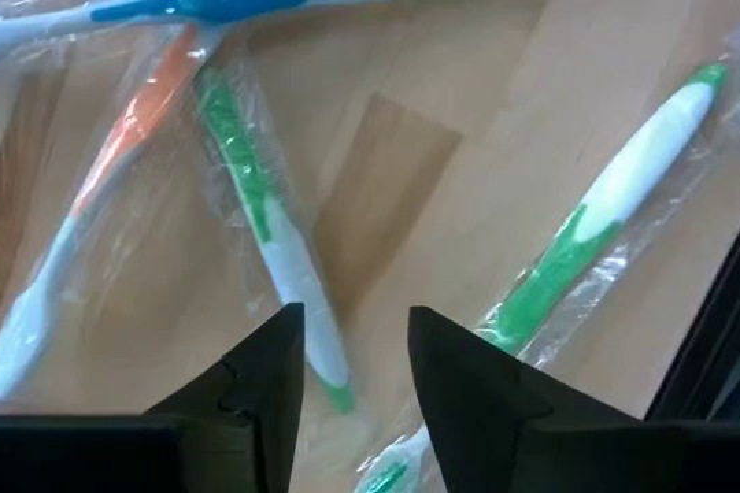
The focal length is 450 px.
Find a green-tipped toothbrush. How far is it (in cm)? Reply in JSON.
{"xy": [293, 274], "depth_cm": 12.8}
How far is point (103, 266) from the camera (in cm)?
13.0
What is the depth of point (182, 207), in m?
0.130
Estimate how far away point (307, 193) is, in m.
0.136
